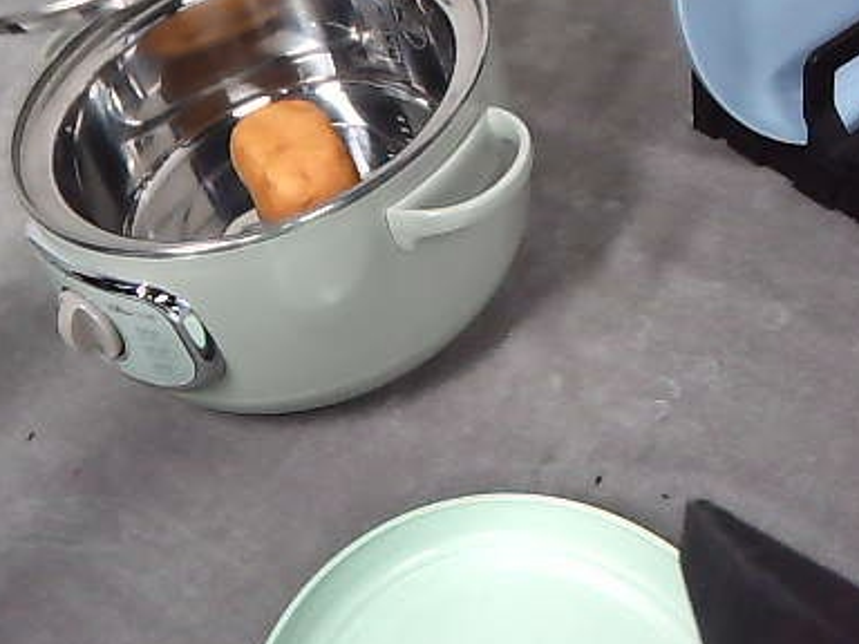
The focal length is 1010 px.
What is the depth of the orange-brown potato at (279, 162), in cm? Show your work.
Actual span ≈ 5.3 cm
Opposite edges: (242, 181), (336, 134)
Span in the image = √((336 − 242)² + (181 − 134)²) = 105 px
Depth = focal length × actual span / span in the image = 1010 × 5.3 / 105 = 51.0 cm
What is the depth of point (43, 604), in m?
0.477
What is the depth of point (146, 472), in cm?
51.2
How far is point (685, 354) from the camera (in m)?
0.474
